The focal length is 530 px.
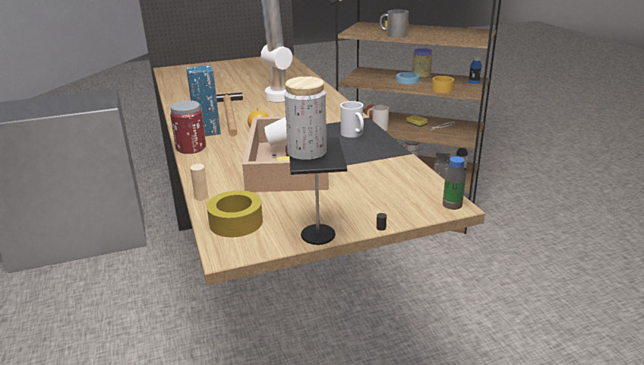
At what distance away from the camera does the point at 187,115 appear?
4.645 feet

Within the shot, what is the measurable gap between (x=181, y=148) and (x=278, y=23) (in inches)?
21.99

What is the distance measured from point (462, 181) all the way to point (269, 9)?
0.909 meters

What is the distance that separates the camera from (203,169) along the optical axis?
47.57 inches

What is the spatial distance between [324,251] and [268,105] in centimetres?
86.9

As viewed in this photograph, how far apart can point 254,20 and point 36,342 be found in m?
1.546

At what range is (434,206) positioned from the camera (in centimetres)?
119.3

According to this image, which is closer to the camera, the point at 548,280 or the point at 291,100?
the point at 291,100

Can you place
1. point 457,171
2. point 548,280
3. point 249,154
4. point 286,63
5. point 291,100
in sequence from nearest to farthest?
1. point 291,100
2. point 457,171
3. point 249,154
4. point 286,63
5. point 548,280

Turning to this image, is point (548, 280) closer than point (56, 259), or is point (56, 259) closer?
point (548, 280)

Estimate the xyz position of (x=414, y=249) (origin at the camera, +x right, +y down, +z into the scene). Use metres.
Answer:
(0.427, 0.308, 2.458)

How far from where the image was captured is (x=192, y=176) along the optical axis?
47.69 inches

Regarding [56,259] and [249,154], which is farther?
[56,259]

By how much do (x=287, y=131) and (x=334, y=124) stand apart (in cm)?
68.5

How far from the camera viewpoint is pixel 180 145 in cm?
145.5

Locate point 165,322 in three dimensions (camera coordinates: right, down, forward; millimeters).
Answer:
(-607, 543, 2057)

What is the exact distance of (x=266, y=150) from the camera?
1.468m

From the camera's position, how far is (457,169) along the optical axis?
114.0 cm

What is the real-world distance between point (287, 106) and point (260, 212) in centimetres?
27.6

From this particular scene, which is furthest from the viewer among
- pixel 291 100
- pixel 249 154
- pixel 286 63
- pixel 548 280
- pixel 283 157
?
pixel 548 280

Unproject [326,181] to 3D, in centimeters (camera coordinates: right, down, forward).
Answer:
(1.2, -0.3, 125.8)

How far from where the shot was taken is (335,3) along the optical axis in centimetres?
181.9

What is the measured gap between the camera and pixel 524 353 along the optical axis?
1880 millimetres
